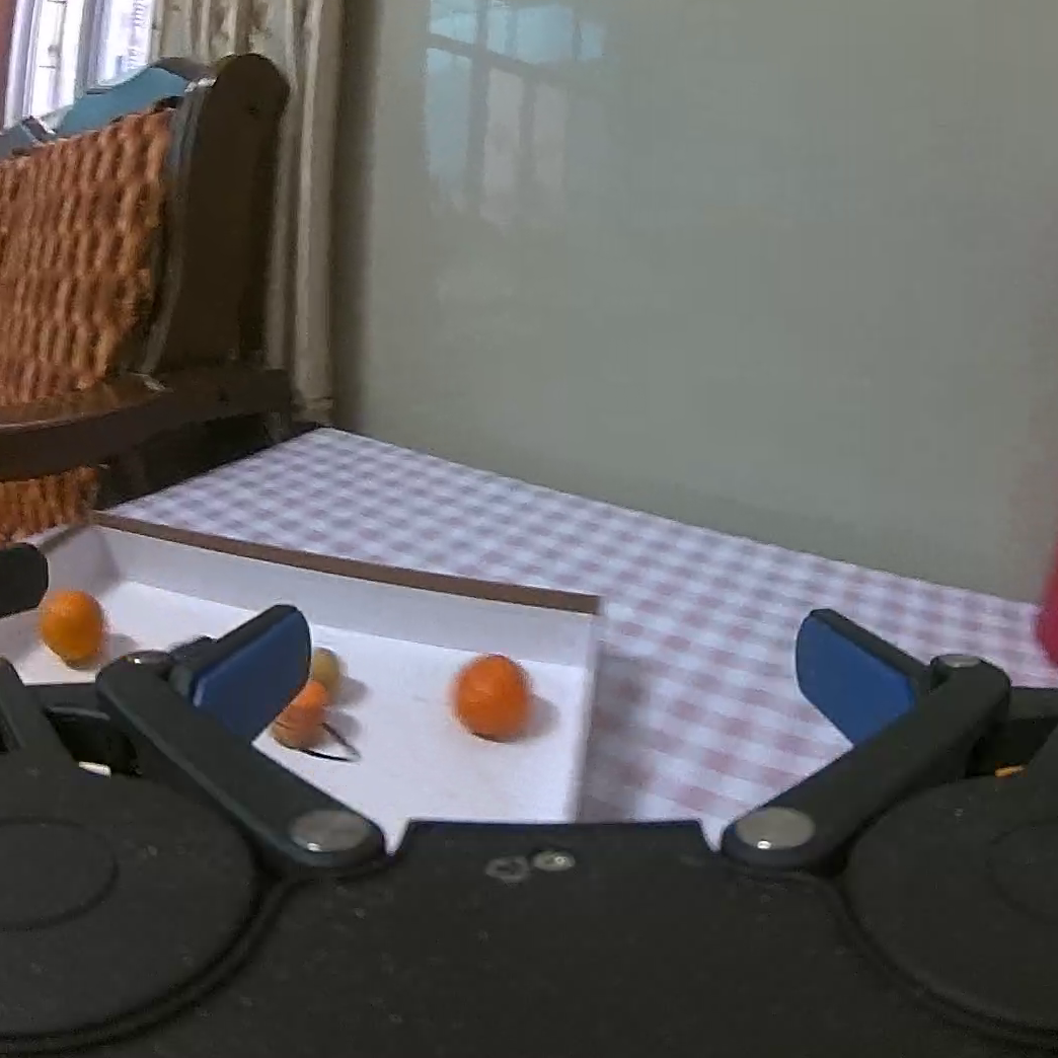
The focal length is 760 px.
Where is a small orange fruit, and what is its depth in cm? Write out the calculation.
Position in the image: (492, 696)
Endpoints: (452, 697), (531, 697)
Span in pixels = 531 − 452 = 79 px
Actual span ≈ 3.6 cm
Depth = focal length × actual span ÷ span in pixels = 760 × 3.6 ÷ 79 = 34.6 cm
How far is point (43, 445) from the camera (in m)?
0.503
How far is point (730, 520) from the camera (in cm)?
62.2
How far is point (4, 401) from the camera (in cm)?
77.5
